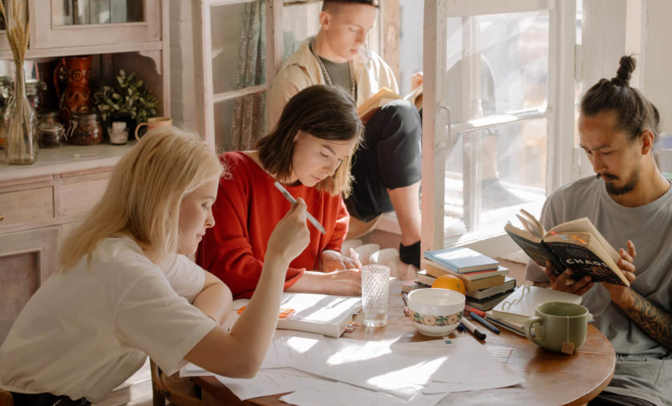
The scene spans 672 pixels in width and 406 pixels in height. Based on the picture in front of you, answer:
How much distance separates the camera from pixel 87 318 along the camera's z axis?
1611 millimetres

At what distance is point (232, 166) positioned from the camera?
7.66 ft

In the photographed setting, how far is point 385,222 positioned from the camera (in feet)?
11.1

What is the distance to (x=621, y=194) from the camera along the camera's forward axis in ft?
7.15

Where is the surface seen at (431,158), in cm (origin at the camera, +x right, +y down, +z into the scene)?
(31, -15, 282)

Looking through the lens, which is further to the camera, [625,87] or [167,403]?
[167,403]

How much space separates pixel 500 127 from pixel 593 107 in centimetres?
90

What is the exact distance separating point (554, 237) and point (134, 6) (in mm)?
2031

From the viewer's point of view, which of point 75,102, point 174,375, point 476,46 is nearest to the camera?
point 174,375

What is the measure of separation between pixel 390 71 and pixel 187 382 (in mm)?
1993

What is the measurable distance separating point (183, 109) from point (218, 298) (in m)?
1.98

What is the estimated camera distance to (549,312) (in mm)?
1858

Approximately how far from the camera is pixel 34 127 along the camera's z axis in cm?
305

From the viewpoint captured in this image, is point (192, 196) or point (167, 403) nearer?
point (192, 196)

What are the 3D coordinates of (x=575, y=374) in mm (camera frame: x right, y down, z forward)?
(472, 338, 1697)

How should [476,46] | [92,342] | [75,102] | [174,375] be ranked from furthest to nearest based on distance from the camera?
[75,102] > [476,46] > [174,375] > [92,342]

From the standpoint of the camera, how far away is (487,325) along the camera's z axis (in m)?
1.95

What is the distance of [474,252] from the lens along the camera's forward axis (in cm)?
225

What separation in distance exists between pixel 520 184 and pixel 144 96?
60.1 inches

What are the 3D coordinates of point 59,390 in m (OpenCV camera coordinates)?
(-0.52, 0.35, 1.65)

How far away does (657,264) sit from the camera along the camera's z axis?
2.10 metres

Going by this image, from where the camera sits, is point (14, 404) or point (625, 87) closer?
point (14, 404)

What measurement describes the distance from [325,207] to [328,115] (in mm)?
321
